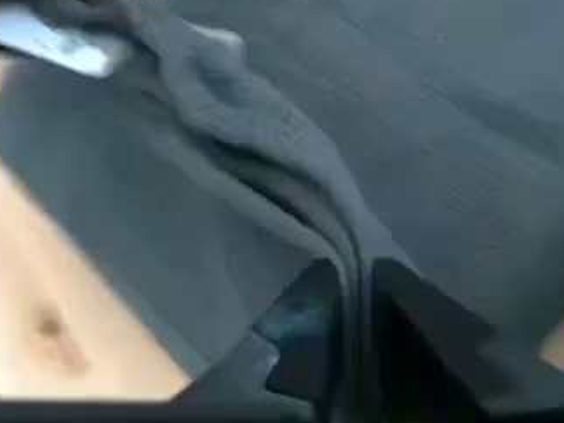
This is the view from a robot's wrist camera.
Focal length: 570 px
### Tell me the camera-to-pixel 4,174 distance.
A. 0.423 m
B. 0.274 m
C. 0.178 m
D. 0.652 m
B. 0.274 m

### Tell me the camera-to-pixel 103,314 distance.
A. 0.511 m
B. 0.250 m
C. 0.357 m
B. 0.250 m

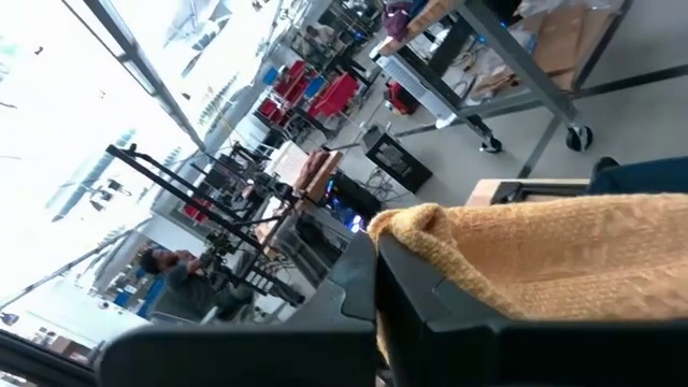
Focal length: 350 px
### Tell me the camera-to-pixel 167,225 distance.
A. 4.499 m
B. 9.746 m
A. 4.499 m

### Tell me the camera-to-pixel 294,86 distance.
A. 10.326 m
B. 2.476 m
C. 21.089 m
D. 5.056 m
D. 5.056 m

